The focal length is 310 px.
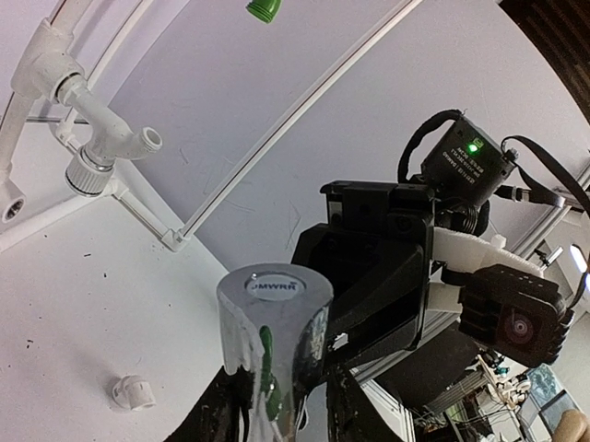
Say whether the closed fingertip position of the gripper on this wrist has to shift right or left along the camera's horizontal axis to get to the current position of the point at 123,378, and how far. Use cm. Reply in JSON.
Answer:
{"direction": "left", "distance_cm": 20.6}

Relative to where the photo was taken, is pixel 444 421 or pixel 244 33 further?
pixel 444 421

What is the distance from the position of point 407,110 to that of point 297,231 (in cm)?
37.9

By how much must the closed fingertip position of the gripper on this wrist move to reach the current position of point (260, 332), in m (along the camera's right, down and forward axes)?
(-0.006, -0.026, -0.028)

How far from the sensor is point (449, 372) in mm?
1289

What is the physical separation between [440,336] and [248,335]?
1486 millimetres

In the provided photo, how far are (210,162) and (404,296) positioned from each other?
66.4 centimetres

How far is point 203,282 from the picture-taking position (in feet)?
2.127

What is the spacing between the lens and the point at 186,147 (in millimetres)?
749

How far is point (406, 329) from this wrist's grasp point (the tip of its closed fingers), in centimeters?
7.9

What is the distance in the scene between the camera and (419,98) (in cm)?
62.1

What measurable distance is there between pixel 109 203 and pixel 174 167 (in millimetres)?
223

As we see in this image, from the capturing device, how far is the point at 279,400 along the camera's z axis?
62 mm

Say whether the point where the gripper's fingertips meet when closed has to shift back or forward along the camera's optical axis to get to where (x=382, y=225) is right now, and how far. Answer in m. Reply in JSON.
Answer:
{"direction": "forward", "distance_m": 0.061}

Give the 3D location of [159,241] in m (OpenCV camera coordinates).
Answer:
(-0.271, 0.056, 0.633)

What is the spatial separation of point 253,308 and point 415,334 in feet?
0.403

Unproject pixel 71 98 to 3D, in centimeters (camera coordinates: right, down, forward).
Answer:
(-16.4, -8.9, 18.8)

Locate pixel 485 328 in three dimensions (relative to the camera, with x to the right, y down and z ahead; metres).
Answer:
(0.092, 0.052, 0.119)

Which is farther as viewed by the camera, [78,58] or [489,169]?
[78,58]

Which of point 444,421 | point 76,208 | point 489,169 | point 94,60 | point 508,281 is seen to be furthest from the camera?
point 444,421

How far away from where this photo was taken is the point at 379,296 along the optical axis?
126mm

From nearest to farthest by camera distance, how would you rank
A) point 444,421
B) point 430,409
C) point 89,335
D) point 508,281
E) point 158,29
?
point 508,281, point 89,335, point 158,29, point 444,421, point 430,409

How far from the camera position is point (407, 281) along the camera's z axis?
0.444 ft

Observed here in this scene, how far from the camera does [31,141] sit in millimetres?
490

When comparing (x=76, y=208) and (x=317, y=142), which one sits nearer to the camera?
(x=76, y=208)

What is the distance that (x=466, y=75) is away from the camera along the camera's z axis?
0.582m

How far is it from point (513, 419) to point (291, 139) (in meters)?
2.504
